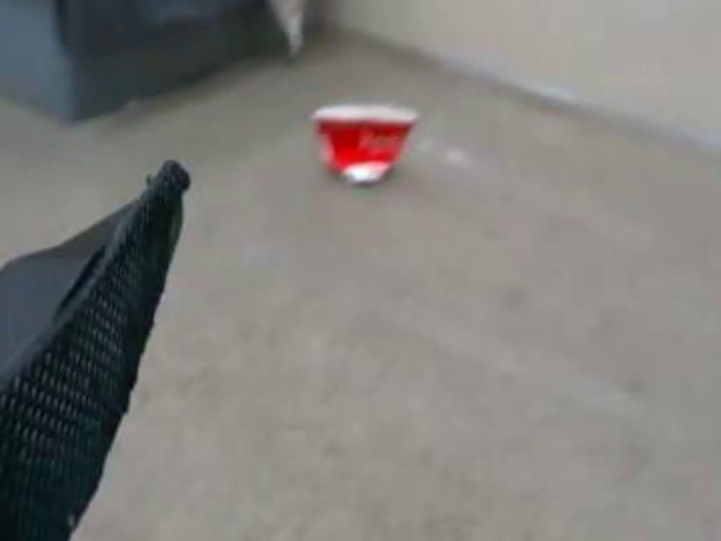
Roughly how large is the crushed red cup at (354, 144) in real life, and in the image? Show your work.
Actual size ≈ 12.7 cm
Endpoints: (321, 143), (404, 146)
Apparent size = √((404 − 321)² + (146 − 143)²) = 83 px
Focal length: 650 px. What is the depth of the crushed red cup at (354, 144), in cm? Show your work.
Distance = focal length × actual size ÷ apparent size = 650 × 12.7 ÷ 83 = 99.5 cm
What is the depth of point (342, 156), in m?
0.990
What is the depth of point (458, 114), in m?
1.277
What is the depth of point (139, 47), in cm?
108.9
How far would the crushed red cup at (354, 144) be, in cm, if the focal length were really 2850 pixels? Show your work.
Distance = focal length × actual size ÷ apparent size = 2850 × 12.7 ÷ 83 = 436.1 cm
